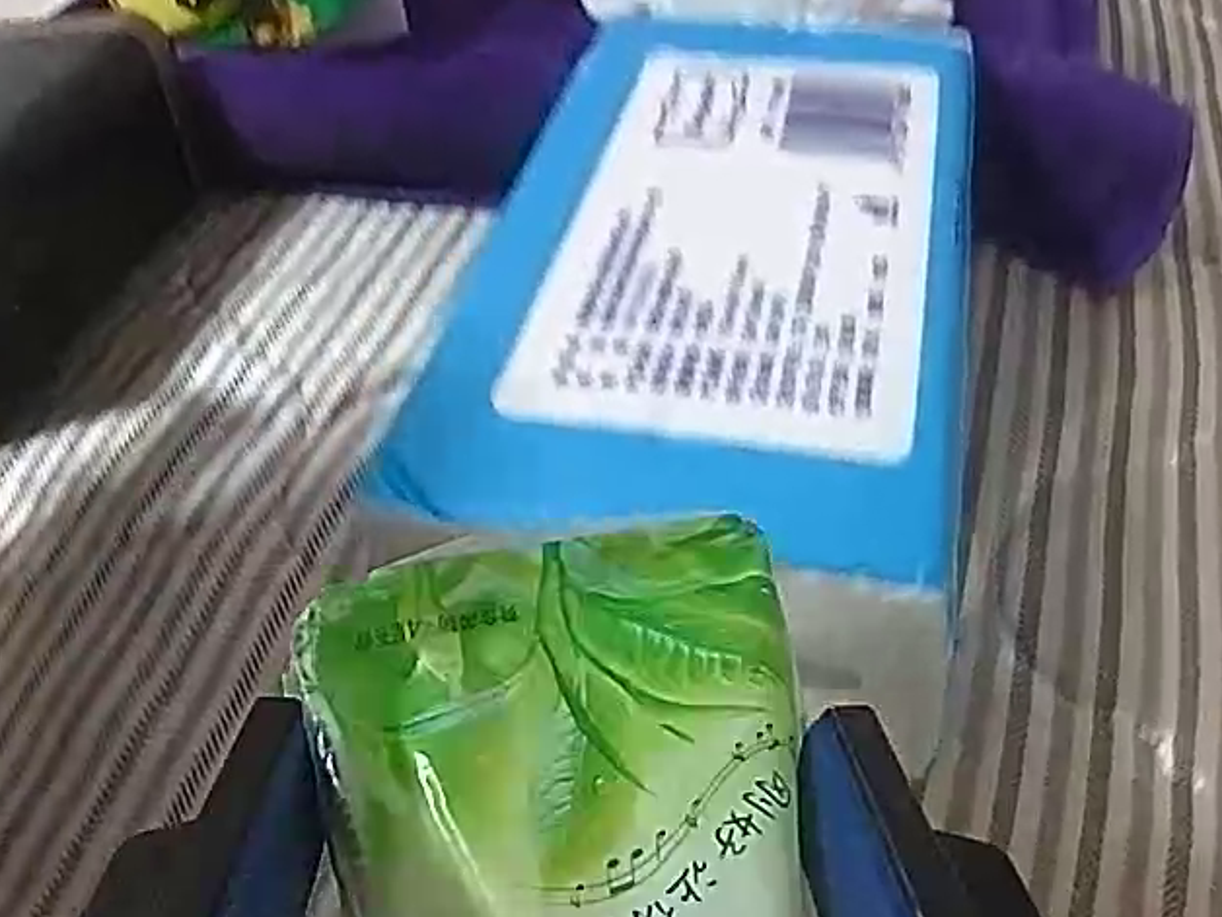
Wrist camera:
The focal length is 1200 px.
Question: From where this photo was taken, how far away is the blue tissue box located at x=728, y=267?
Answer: It's roughly 203mm from the lens.

